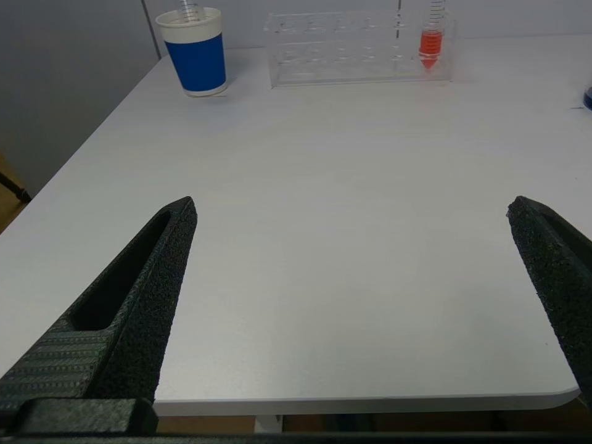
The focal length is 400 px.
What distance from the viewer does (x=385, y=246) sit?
296 mm

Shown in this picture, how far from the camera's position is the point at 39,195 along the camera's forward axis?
39.9cm

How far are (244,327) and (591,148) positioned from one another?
14.36 inches

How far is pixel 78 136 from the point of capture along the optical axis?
88.7 cm

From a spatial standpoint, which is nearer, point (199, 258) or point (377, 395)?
point (377, 395)

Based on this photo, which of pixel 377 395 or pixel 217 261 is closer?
pixel 377 395

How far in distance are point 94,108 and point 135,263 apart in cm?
86.3

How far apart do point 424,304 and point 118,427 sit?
0.22m

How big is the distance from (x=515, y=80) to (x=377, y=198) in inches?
12.23

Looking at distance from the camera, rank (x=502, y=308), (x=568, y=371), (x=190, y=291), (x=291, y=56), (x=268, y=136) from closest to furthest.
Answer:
(x=568, y=371)
(x=502, y=308)
(x=190, y=291)
(x=268, y=136)
(x=291, y=56)

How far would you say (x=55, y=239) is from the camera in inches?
13.59

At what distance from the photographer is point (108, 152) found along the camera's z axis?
0.45m

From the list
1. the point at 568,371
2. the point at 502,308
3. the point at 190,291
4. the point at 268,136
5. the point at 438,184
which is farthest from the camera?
the point at 268,136

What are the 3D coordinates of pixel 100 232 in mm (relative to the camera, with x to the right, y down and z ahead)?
(-164, 9, 346)

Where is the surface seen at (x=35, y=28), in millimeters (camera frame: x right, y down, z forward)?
(-462, -345, 731)

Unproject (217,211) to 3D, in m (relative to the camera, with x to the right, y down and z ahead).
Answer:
(-0.067, -0.009, 0.350)

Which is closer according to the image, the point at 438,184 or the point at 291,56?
the point at 438,184

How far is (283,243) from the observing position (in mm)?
310

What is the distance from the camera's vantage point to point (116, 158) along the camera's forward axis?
1.434 ft

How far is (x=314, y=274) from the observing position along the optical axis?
0.930 ft

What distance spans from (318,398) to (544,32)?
27.30 inches

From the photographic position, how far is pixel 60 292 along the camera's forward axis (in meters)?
0.30

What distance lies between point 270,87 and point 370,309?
382 mm
